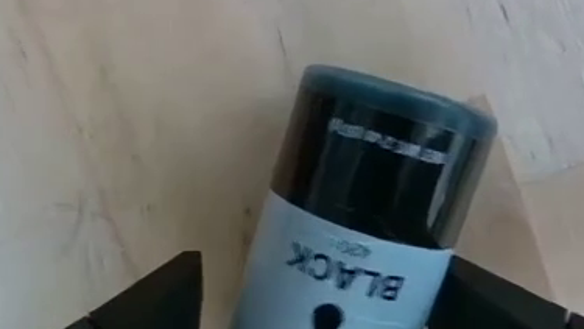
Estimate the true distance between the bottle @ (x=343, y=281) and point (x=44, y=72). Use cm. About 8.9 centimeters
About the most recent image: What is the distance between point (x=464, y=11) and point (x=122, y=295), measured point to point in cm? About 8.6 centimeters
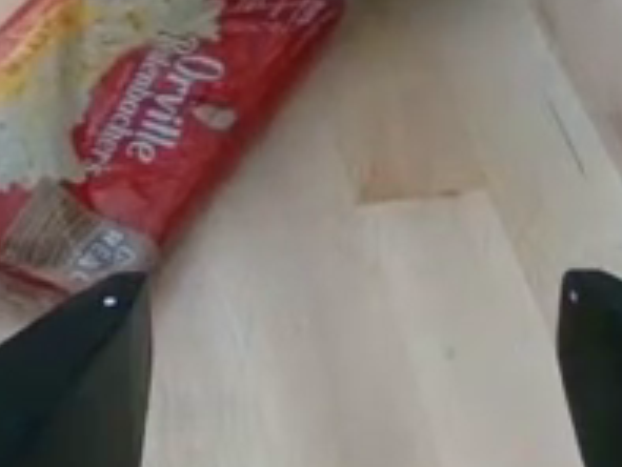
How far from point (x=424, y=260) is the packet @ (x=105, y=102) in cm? About 11.0 centimeters
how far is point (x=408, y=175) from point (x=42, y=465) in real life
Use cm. About 27.1 centimeters
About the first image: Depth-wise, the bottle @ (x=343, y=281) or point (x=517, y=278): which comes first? The bottle @ (x=343, y=281)
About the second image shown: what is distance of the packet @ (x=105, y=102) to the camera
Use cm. About 31.8 centimeters
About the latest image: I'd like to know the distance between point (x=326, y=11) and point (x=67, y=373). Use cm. About 28.7 centimeters
